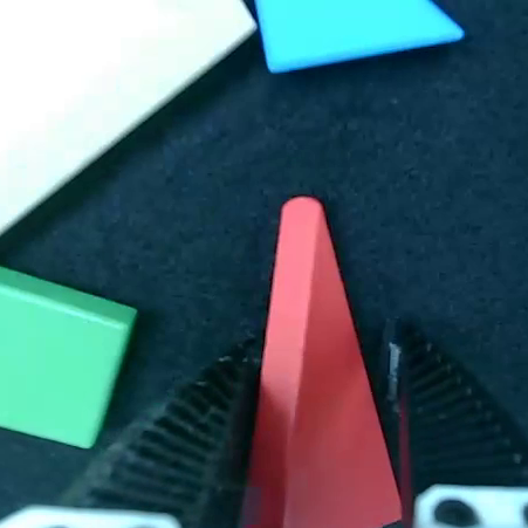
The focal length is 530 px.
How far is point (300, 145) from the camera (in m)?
0.11
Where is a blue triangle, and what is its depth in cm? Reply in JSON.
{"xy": [307, 34], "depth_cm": 9.4}
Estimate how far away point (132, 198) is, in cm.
11.2
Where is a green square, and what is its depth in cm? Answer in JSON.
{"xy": [39, 345], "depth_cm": 11.6}
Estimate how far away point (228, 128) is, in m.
0.11
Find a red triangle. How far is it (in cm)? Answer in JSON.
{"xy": [315, 406], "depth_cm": 11.5}
